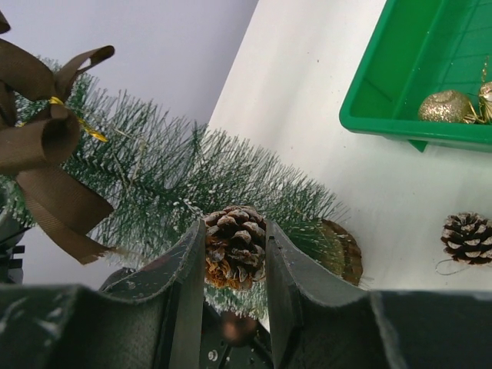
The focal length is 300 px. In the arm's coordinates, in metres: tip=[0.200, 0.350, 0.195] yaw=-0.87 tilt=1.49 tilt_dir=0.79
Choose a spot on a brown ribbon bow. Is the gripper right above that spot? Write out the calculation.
Brown ribbon bow: at (65, 207)
Where the gripper would land: (410, 287)
Error right in the image ~ -0.056 m
Error up in the image ~ 0.010 m
Image right, in the arm's axes = (cos(yaw), sin(yaw)) = (cos(-0.87), sin(-0.87)) = (0.645, -0.764)
Image up, in the arm's axes = (-sin(yaw), cos(yaw)) = (0.764, 0.645)
Move = error right * image right + error up * image up = -0.056 * (0.645, -0.764) + 0.010 * (0.764, 0.645) = (-0.028, 0.049) m
Goal = tip + move = (0.200, 0.350) + (-0.028, 0.049) = (0.172, 0.399) m
Length of the move = sqrt((-0.028)**2 + 0.049**2) = 0.056 m
Lined up (within 0.02 m)? 0.056 >= 0.02, so no
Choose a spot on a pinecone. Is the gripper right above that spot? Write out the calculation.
Pinecone: at (236, 230)
Where the gripper would land: (410, 287)
Error right in the image ~ 0.007 m (measured in the arm's xy plane; from this camera angle, the point appears left of the landing spot)
Error up in the image ~ -0.006 m (measured in the arm's xy plane; from this camera angle, the point appears above the landing spot)
Image right, in the arm's axes = (cos(yaw), sin(yaw)) = (cos(-0.87), sin(-0.87)) = (0.645, -0.764)
Image up, in the arm's axes = (-sin(yaw), cos(yaw)) = (0.764, 0.645)
Move = error right * image right + error up * image up = 0.007 * (0.645, -0.764) + (-0.006) * (0.764, 0.645) = (0.000, -0.009) m
Goal = tip + move = (0.200, 0.350) + (0.000, -0.009) = (0.200, 0.341) m
Length of the move = sqrt(0.000**2 + (-0.009)**2) = 0.009 m
Lined up (within 0.02 m)? 0.009 < 0.02, so yes
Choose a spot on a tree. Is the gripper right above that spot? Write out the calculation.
Tree: at (166, 172)
Where the gripper would land: (410, 287)
Error right in the image ~ -0.046 m
Error up in the image ~ 0.049 m
Image right, in the arm's axes = (cos(yaw), sin(yaw)) = (cos(-0.87), sin(-0.87)) = (0.645, -0.764)
Image up, in the arm's axes = (-sin(yaw), cos(yaw)) = (0.764, 0.645)
Move = error right * image right + error up * image up = -0.046 * (0.645, -0.764) + 0.049 * (0.764, 0.645) = (0.008, 0.067) m
Goal = tip + move = (0.200, 0.350) + (0.008, 0.067) = (0.208, 0.417) m
Length of the move = sqrt(0.008**2 + 0.067**2) = 0.067 m
Lined up (within 0.02 m)? 0.067 >= 0.02, so no
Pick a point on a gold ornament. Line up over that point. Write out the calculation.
Gold ornament: at (450, 105)
Where the gripper would land: (410, 287)
Error right in the image ~ 0.086 m
Error up in the image ~ 0.117 m
Image right, in the arm's axes = (cos(yaw), sin(yaw)) = (cos(-0.87), sin(-0.87)) = (0.645, -0.764)
Image up, in the arm's axes = (-sin(yaw), cos(yaw)) = (0.764, 0.645)
Move = error right * image right + error up * image up = 0.086 * (0.645, -0.764) + 0.117 * (0.764, 0.645) = (0.145, 0.010) m
Goal = tip + move = (0.200, 0.350) + (0.145, 0.010) = (0.345, 0.360) m
Length of the move = sqrt(0.145**2 + 0.010**2) = 0.145 m
Lined up already (within 0.02 m)? 0.145 >= 0.02, so no
